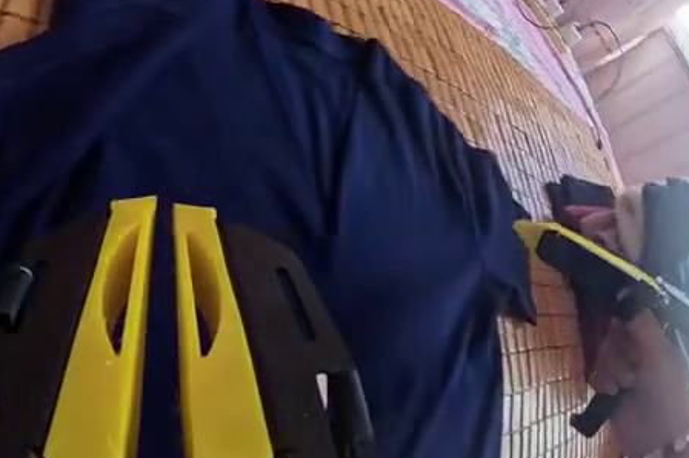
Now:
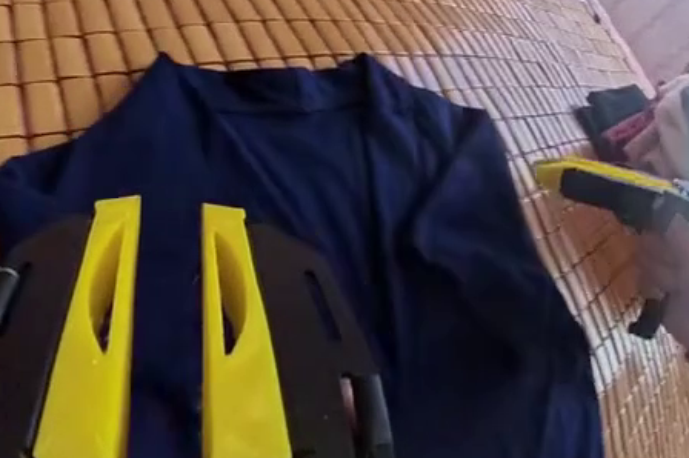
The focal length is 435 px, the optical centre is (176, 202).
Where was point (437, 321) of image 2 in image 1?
[376, 234]
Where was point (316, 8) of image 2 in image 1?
[349, 0]
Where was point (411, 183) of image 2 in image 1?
[384, 139]
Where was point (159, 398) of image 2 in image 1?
[144, 154]
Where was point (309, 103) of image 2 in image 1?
[323, 44]
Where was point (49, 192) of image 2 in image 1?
[121, 0]
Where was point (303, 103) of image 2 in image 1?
[318, 41]
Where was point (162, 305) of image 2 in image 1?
[171, 98]
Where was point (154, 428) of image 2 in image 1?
[133, 171]
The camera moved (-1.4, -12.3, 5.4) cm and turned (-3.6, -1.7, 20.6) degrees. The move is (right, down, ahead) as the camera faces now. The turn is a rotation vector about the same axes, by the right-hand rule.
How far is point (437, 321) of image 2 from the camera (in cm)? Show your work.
Same point in image 1: (376, 234)
Lens distortion: too large to triangulate
Depth by eye: about 23.8 cm
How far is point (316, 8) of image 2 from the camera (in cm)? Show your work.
Same point in image 1: (349, 0)
Lens distortion: too large to triangulate
Depth by eye: about 32.9 cm
